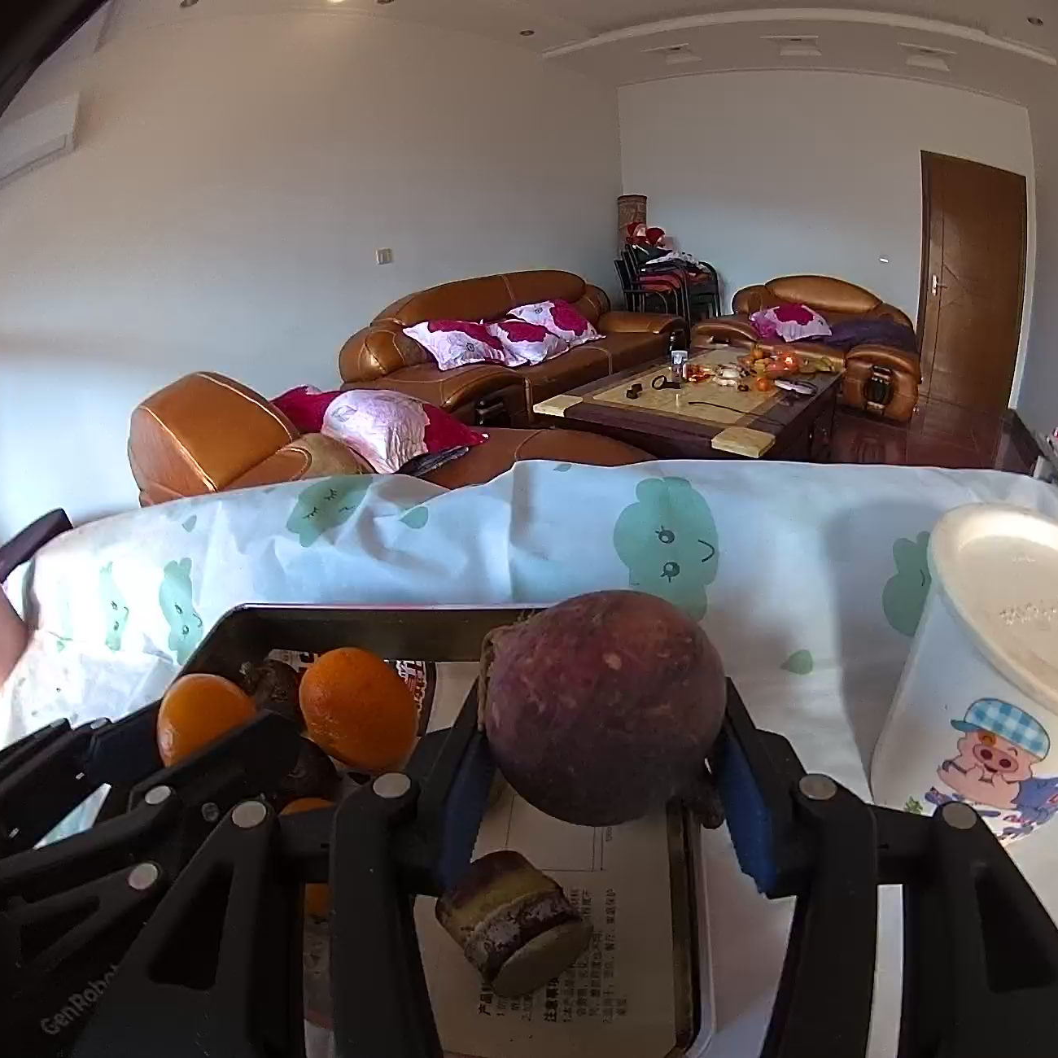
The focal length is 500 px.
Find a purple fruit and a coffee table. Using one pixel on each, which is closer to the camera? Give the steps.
Purple fruit: at (603, 717), depth ~ 8.0 cm
Coffee table: at (676, 400), depth ~ 156.8 cm
Comparison: 8.0 < 156.8
Closer: purple fruit
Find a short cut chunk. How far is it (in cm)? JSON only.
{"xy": [513, 929], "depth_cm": 9.5}
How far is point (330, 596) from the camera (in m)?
0.209
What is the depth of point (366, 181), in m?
1.918
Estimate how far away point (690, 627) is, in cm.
9.4
